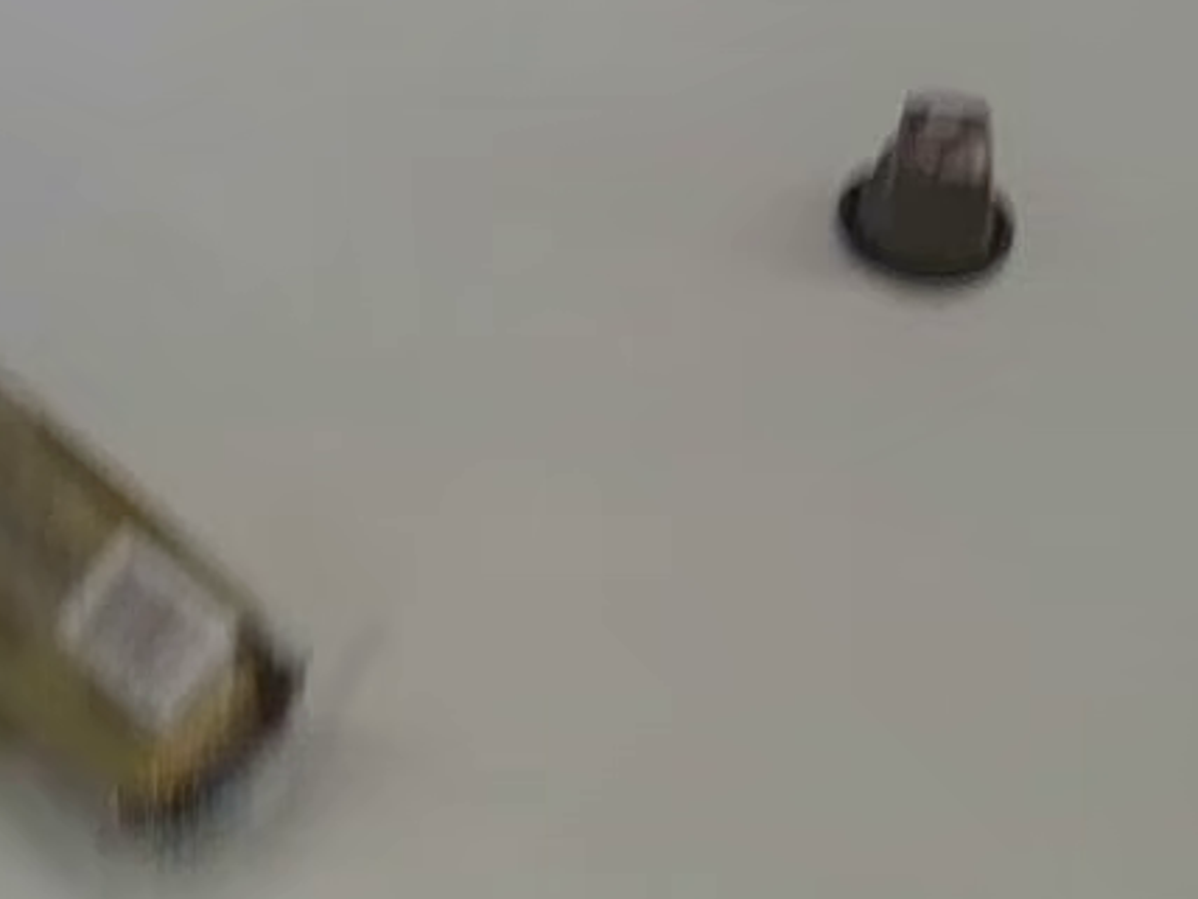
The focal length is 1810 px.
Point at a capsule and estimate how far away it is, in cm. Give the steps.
Pixel: (933, 189)
Opposite edges: (901, 110), (939, 285)
Span in the image = √((939 - 901)² + (285 - 110)²) = 179 px
True span ≈ 3.6 cm
Depth = focal length · true span / span in the image = 1810 · 3.6 / 179 = 36.4 cm
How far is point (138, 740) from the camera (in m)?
0.261
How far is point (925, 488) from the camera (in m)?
0.320
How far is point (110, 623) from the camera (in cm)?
26.8
